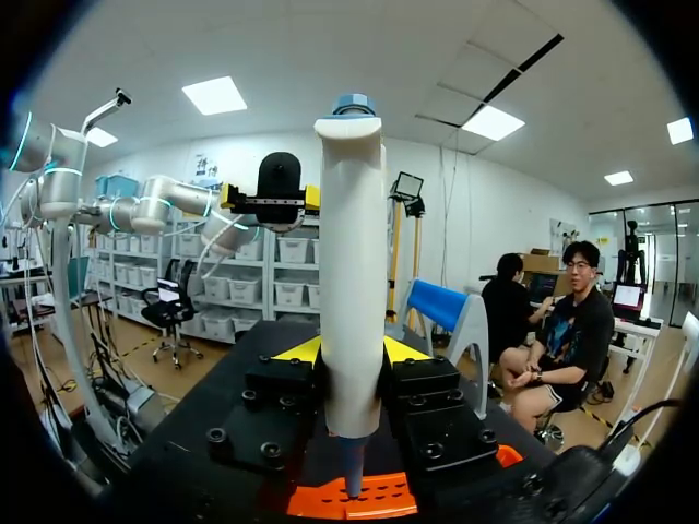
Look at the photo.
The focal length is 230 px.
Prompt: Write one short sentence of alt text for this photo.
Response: A gripper holds a white cylindrical object upright in a robotics lab while two people sit in the background.

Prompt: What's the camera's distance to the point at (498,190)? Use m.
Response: about 2.93 meters

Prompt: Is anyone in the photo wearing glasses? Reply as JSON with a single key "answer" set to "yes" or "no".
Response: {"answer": "yes"}

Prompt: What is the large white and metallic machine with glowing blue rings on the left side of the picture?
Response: A robot arm

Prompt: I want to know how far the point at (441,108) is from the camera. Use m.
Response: about 1.94 meters

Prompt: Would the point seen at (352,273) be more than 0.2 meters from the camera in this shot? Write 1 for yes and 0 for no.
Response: 0

